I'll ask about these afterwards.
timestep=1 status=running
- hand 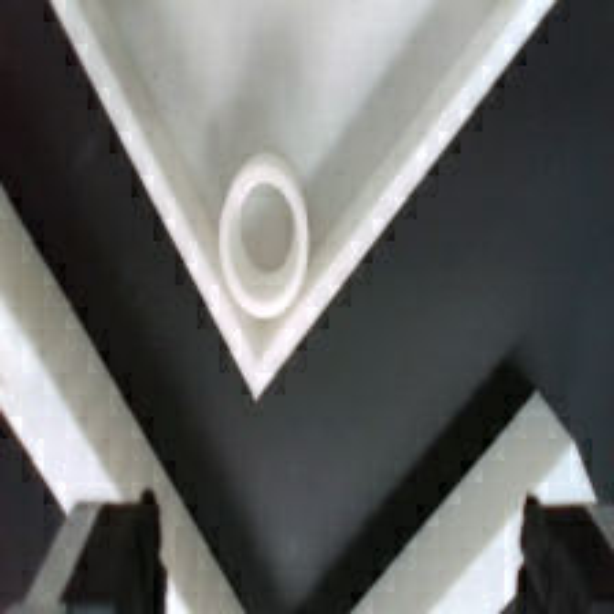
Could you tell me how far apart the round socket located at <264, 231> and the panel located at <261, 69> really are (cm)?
From the round socket located at <264, 231> to the panel located at <261, 69> it is 3.7 centimetres.
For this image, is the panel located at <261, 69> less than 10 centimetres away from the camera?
no
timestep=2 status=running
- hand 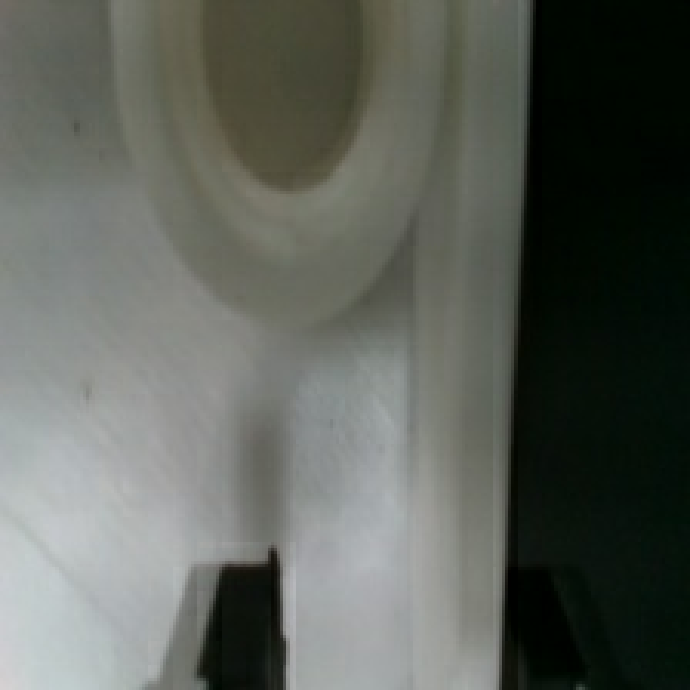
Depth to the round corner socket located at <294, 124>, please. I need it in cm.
The round corner socket located at <294, 124> has a depth from the camera of 7.1 centimetres.
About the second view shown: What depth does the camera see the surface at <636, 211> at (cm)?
Looking through the camera, the surface at <636, 211> is about 9.2 centimetres away.
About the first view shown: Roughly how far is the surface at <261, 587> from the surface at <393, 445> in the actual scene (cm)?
The distance from the surface at <261, 587> to the surface at <393, 445> is 7.5 centimetres.
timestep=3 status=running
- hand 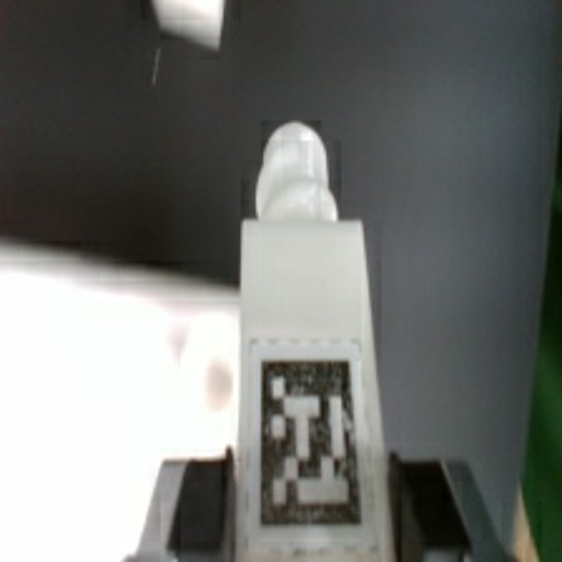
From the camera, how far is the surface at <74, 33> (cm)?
The depth at the surface at <74, 33> is 20.1 centimetres.
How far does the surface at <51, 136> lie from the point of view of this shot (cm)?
The z-distance from the camera to the surface at <51, 136> is 20.1 centimetres.
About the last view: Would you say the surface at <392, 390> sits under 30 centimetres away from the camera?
yes
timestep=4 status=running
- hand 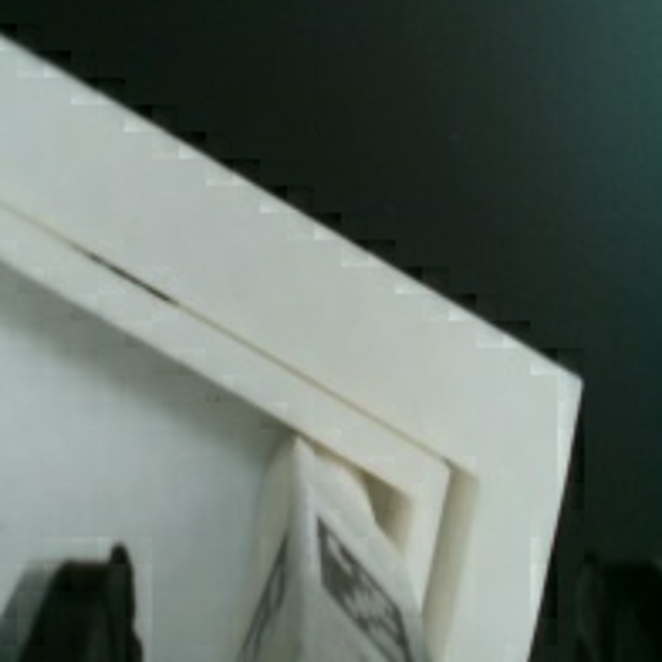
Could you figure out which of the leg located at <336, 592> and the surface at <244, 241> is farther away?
Between the leg located at <336, 592> and the surface at <244, 241>, the more distant from the lens is the surface at <244, 241>.
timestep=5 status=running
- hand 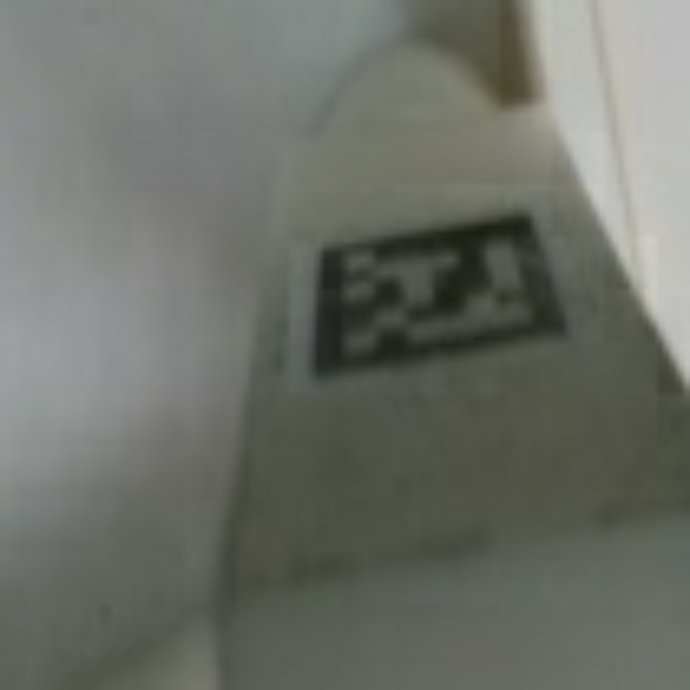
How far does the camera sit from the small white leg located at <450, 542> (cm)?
From the lens, the small white leg located at <450, 542> is about 6.6 centimetres away.
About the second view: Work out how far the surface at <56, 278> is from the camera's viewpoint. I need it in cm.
The range from the camera to the surface at <56, 278> is 8.3 centimetres.
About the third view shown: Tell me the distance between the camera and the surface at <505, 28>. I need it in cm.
The depth of the surface at <505, 28> is 23.9 centimetres.
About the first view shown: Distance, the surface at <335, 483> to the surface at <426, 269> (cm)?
Taking depth into account, the surface at <335, 483> and the surface at <426, 269> are 7.0 centimetres apart.
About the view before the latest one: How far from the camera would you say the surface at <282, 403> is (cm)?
From the lens, the surface at <282, 403> is about 12.1 centimetres away.
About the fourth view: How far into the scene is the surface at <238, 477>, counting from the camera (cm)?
The image puts the surface at <238, 477> at a depth of 14.8 centimetres.
